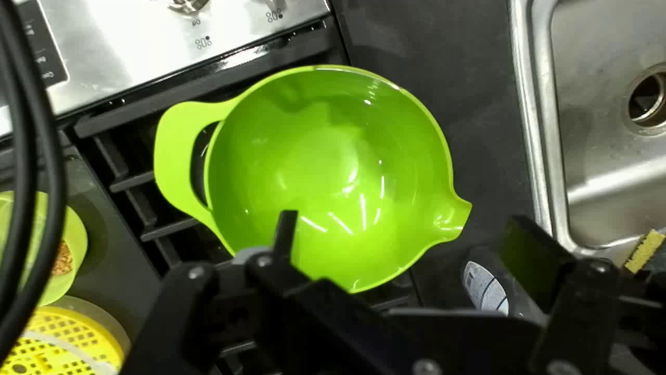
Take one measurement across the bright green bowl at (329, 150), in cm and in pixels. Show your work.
Actual span ≈ 19.4 cm
Opposite edges: (199, 219), (445, 142)
Apparent span = √((445 - 199)² + (219 - 142)²) = 258 px
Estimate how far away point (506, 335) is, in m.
0.089
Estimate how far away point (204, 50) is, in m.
0.358
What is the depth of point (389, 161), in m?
0.341
